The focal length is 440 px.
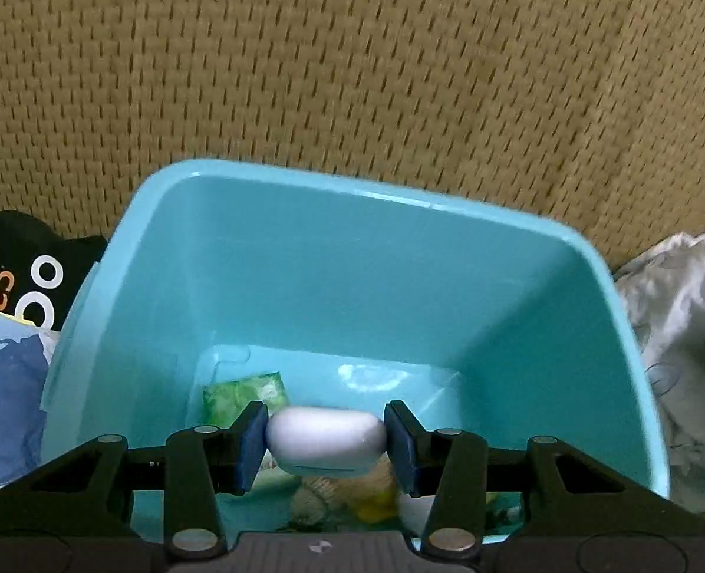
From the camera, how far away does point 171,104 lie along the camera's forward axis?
0.269 metres

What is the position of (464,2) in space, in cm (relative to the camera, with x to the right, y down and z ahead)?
(7.5, -18.3, 23.6)

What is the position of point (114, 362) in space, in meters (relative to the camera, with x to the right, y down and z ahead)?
(-0.093, 0.029, 0.153)

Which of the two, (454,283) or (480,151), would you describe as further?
(480,151)

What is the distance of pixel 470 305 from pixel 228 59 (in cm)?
22.6

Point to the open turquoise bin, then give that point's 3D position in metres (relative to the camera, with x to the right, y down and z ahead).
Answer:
[619,311], at (0.150, 0.012, 0.215)

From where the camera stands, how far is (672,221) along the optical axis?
35.7 cm

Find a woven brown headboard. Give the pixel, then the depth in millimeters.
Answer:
[330, 58], 261 millimeters

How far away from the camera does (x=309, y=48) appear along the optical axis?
255 mm

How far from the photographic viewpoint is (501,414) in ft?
0.972

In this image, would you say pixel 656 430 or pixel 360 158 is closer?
pixel 656 430

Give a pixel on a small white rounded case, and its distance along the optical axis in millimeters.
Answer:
(326, 439), 123 millimeters

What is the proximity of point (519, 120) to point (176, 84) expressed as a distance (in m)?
0.244

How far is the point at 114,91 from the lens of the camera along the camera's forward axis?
0.839ft

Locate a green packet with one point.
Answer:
(245, 397)

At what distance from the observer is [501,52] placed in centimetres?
25.9

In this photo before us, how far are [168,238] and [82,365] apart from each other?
89mm

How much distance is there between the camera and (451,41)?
0.837 feet

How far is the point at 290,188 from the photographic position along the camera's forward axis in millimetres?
218

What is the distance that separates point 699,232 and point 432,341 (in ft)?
1.126
